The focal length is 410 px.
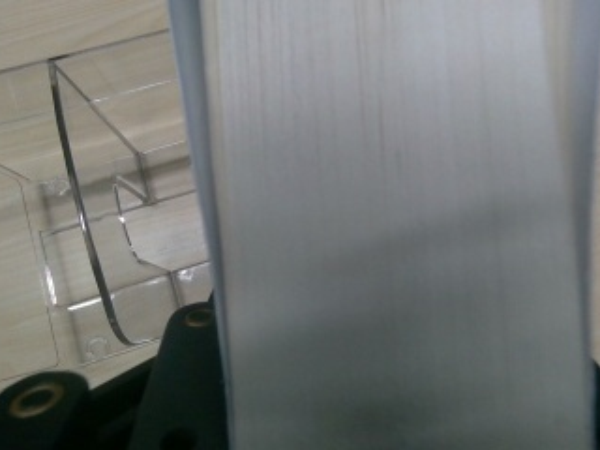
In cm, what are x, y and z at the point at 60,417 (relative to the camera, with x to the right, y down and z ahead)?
(-3.6, 2.9, 6.1)

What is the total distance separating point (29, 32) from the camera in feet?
1.102

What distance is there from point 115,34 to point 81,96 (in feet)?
0.488

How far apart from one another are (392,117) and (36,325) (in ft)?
1.052

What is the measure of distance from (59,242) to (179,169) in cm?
10.3

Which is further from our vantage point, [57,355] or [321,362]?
[57,355]

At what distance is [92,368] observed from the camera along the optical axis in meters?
0.289

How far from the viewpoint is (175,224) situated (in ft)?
1.015

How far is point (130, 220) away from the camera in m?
0.307

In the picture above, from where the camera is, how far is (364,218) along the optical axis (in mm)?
58

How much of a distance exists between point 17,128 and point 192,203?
0.148 meters

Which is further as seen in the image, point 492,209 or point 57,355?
point 57,355

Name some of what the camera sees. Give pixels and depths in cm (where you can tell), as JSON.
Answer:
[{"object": "book", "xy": [402, 225], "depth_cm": 5.8}, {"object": "clear stand", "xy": [90, 261]}]

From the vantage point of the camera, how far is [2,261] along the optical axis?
29.7 cm

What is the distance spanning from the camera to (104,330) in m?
0.293

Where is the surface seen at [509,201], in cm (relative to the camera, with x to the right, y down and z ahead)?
(3.0, -0.3, 5.7)

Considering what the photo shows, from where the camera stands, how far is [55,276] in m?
0.298
